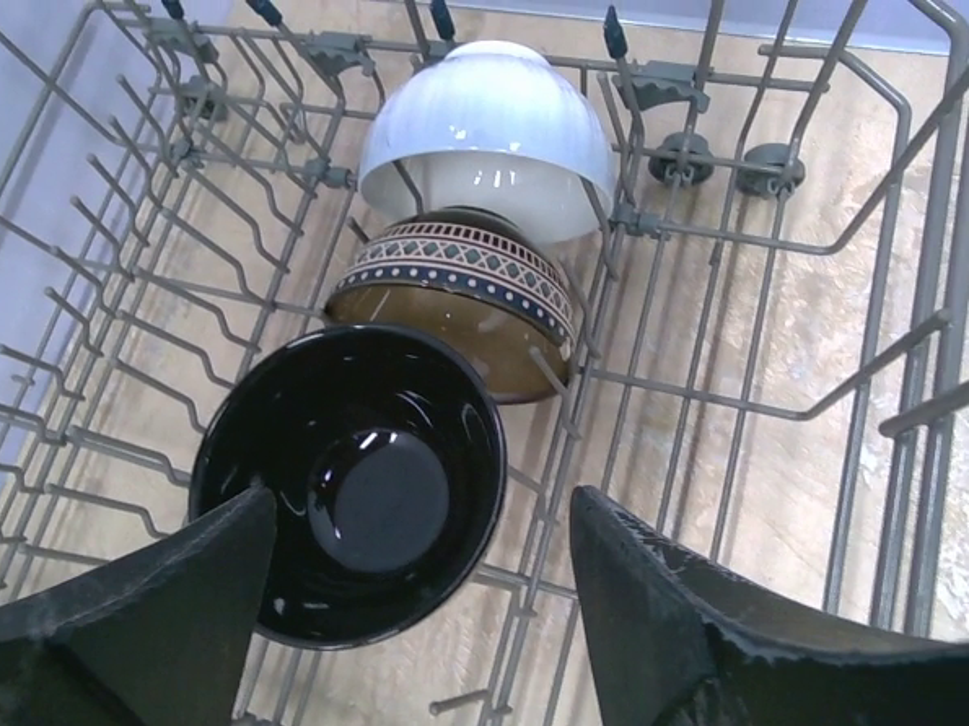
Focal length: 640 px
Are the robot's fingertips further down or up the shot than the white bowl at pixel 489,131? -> In the shot, the robot's fingertips appear further down.
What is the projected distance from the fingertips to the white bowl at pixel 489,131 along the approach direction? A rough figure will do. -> That'd be 6 inches.
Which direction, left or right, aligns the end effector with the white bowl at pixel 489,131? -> Right, as far as I can tell.
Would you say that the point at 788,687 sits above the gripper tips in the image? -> No.
